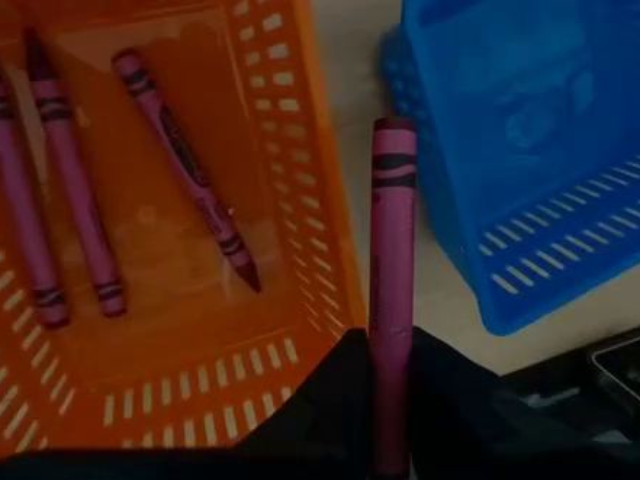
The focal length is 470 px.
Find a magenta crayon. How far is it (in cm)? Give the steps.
Location: (128, 63)
Edge pixels: (121, 53), (258, 290)
Apparent span = sqrt((258 - 121)**2 + (290 - 53)**2) = 274 px
Real span ~ 9.1 cm
Depth = focal length * real span / apparent span = 470 * 9.1 / 274 = 15.6 cm
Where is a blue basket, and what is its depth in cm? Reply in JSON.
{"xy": [608, 110], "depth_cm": 21.3}
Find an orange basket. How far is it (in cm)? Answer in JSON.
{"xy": [163, 377], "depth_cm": 19.0}
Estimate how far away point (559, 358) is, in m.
0.261
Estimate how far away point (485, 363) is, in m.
0.246
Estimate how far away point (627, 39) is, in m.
0.203
